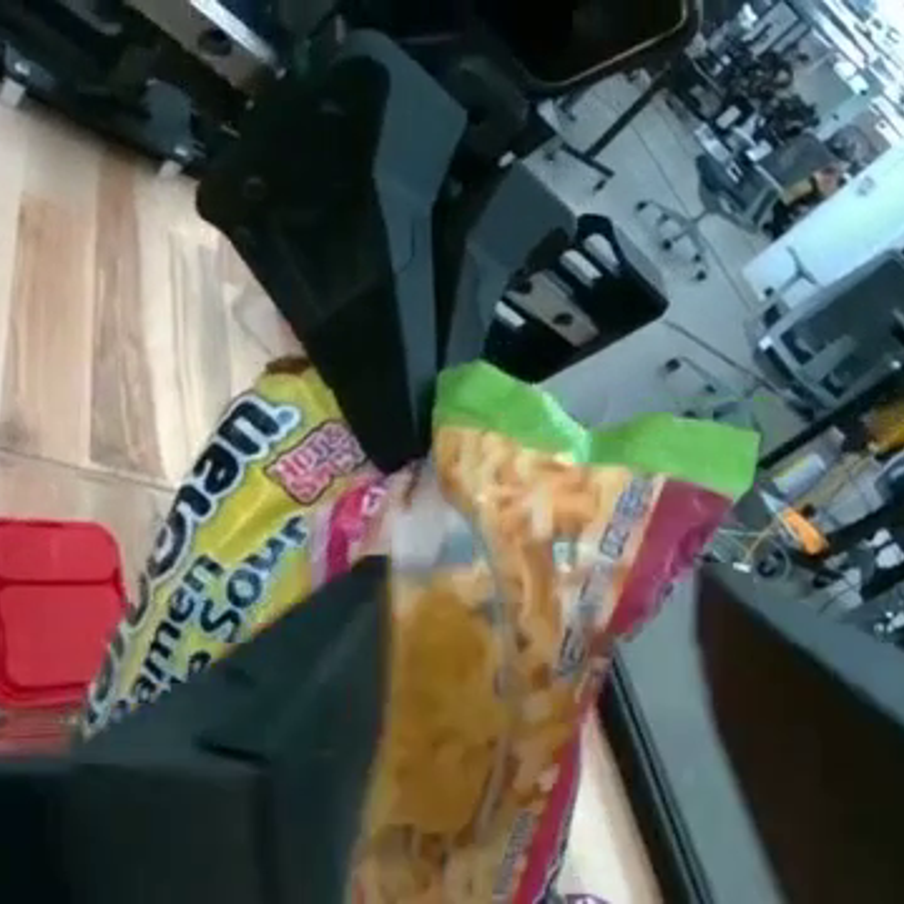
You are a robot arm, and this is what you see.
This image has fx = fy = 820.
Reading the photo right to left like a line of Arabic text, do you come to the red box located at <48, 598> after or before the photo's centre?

after

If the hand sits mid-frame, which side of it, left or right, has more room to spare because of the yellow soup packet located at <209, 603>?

right

